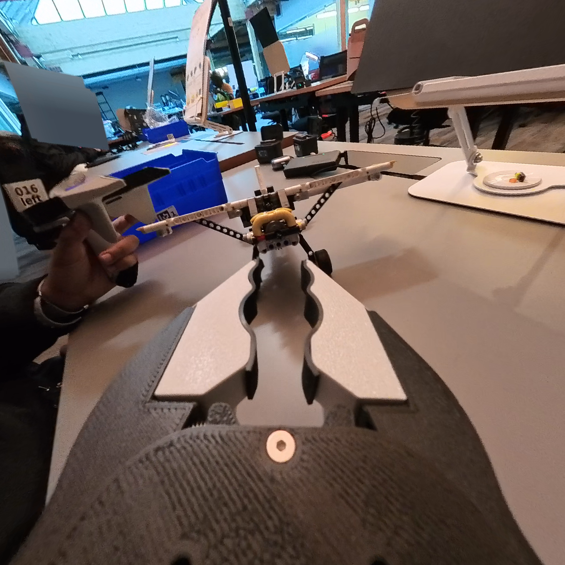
[request] How far off is the grey table at <428, 290> from whoever took this picture?
[reply] 23.4 cm
[request] Please report the distance between the lens and the point at <194, 3>.
[reply] 493.3 cm
[request] Give me the range from the camera to the point at <22, 442>.
[reply] 22.7 cm
[request] Give me the range from the camera to the point at <11, 38>.
[reply] 399.0 cm
[request] Depth estimate for the point at <372, 360>, please.
[reply] 7.3 cm
[request] Check the photo: how much farther is the point at <194, 175> than the point at <50, 326>?
[reply] 15.7 cm
[request] How far is the grey table at <428, 290> to the point at <50, 326>?
[reply] 45.1 cm
[request] Please estimate how far the point at <194, 175> lies from the point at <22, 442>.
[reply] 43.7 cm
